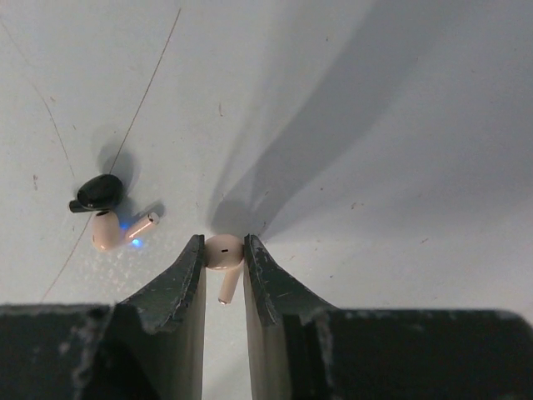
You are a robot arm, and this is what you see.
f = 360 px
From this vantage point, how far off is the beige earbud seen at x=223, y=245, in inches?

approx. 5.8 inches

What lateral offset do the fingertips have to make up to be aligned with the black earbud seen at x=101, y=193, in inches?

left: 2.0 inches

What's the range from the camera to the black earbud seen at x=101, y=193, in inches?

approx. 5.8 inches

